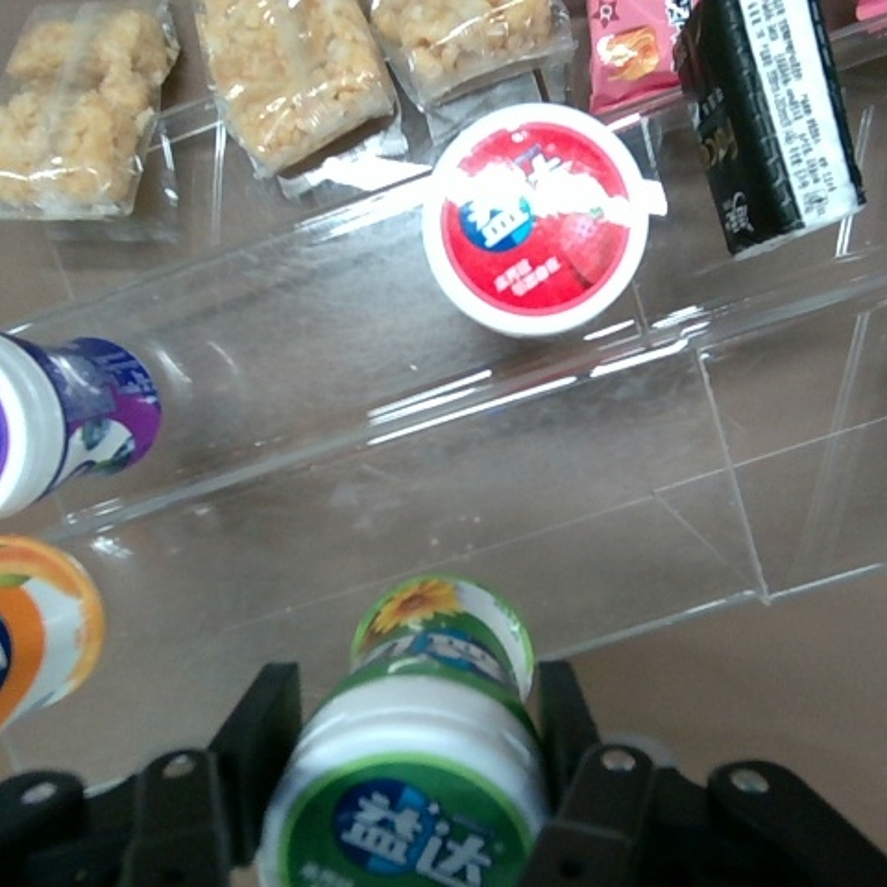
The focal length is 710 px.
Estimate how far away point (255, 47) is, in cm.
30.0
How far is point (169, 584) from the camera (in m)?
0.215
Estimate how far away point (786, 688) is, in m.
0.356
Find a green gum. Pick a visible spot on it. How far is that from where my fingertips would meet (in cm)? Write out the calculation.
Where the fingertips would meet: pixel (423, 689), depth ~ 15.5 cm
Green gum: pixel (411, 777), depth ~ 11.5 cm
Forward = object depth - fingertip depth = 11.5 - 15.5 = -4.0 cm
Right of the fingertips ~ 0.0 cm
Down from the fingertips ~ 0.1 cm
Total distance = sqrt(forward**2 + right**2 + down**2) = sqrt((-4.0)**2 + 0.0**2 + 0.1**2) = 4.0 cm
